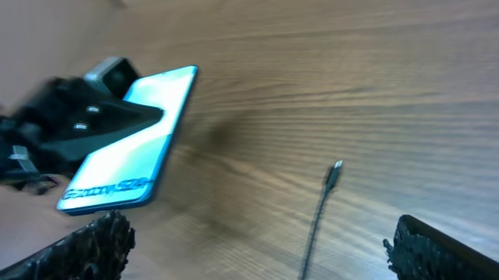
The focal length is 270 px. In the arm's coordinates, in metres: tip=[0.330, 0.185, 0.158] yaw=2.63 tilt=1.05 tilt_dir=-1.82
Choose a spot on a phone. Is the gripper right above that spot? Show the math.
Phone: at (115, 179)
Where the gripper would land: (349, 270)
Offset right in the picture ≈ -0.126 m
Offset up in the picture ≈ 0.049 m
Picture right, in the arm's axes = (cos(yaw), sin(yaw)) = (cos(2.63), sin(2.63)) = (-0.872, 0.490)
Picture up, in the arm's axes = (-sin(yaw), cos(yaw)) = (-0.490, -0.872)
Move = offset right × picture right + offset up × picture up = -0.126 × (-0.872, 0.490) + 0.049 × (-0.490, -0.872) = (0.086, -0.104) m
Goal = tip + move = (0.330, 0.185) + (0.086, -0.104) = (0.416, 0.081) m
Length of the move = √(0.086² + (-0.104)²) = 0.135 m
Lined up (within 0.02 m)? 0.135 ≥ 0.02, so no
